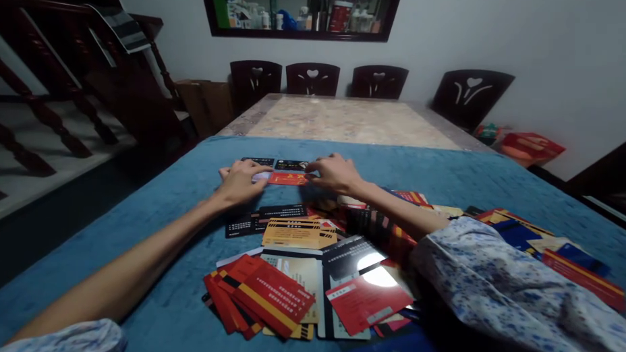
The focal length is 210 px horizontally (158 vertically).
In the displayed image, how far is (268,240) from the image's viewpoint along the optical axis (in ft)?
1.072

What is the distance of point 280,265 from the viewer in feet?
0.950

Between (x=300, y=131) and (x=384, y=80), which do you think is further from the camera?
(x=384, y=80)

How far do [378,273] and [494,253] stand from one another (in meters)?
0.132

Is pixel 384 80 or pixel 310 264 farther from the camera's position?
pixel 384 80

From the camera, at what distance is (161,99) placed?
123.7 centimetres

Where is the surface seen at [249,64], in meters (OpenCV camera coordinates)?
(-0.501, -1.156, 1.577)

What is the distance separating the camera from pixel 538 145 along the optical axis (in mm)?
1737

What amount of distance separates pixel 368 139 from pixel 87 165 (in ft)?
4.760

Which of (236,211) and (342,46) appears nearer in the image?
(236,211)

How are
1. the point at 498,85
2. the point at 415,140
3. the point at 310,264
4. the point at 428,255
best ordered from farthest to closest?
the point at 498,85, the point at 415,140, the point at 310,264, the point at 428,255

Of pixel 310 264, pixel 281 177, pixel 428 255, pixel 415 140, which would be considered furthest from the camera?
pixel 415 140

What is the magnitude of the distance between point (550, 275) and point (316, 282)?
0.726 feet

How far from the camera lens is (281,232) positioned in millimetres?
338

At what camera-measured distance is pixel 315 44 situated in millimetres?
1514

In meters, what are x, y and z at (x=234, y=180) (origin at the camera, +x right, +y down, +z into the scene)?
(-0.128, 0.011, 0.335)

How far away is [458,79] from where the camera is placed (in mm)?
1574

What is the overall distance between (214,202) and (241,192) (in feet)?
0.138

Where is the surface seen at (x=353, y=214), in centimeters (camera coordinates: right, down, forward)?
(7.0, 8.9, 38.2)

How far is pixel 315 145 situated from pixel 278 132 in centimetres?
17.0

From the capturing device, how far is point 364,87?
1.650 m

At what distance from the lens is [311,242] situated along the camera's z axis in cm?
32.2

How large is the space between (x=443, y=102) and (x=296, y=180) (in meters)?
1.757
